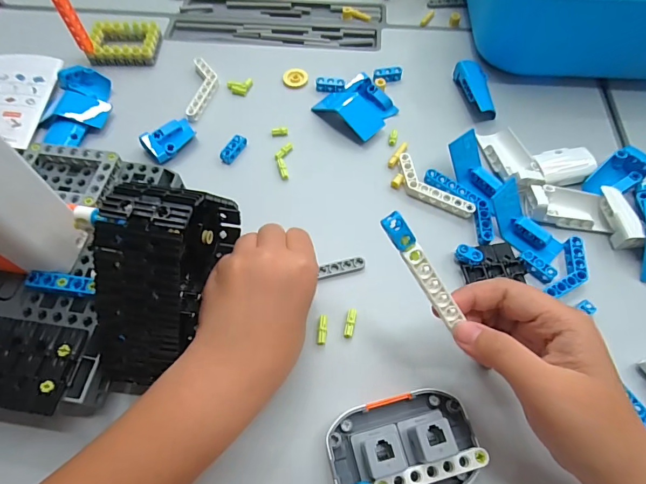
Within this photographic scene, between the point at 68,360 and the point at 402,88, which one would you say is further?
the point at 402,88

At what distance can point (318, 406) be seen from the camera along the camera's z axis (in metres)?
0.271

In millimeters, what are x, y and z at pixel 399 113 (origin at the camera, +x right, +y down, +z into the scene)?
(74, -125, 393)

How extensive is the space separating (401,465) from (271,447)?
87mm

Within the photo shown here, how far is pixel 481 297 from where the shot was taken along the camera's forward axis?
0.738ft

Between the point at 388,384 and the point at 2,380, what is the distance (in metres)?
0.231

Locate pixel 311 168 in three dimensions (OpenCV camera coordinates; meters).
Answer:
(-0.010, -0.067, 0.366)

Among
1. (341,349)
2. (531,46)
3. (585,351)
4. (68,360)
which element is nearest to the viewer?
(585,351)

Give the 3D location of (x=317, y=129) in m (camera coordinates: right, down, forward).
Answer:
(-0.005, -0.108, 0.387)

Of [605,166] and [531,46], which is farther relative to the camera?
[531,46]

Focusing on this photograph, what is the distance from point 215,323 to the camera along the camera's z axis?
0.746ft

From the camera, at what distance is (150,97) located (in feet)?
1.321

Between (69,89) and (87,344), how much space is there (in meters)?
0.279

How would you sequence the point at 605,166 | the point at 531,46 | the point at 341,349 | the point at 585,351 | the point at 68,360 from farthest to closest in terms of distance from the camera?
the point at 531,46 > the point at 605,166 > the point at 341,349 > the point at 68,360 > the point at 585,351

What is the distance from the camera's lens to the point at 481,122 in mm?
389

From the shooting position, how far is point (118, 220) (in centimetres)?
21.5

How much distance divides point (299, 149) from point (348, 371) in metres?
0.203

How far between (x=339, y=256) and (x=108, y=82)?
29.9cm

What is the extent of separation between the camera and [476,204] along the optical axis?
33.7 centimetres

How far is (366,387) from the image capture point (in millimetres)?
278

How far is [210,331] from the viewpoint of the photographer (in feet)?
0.742

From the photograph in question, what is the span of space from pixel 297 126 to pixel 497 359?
0.908 ft
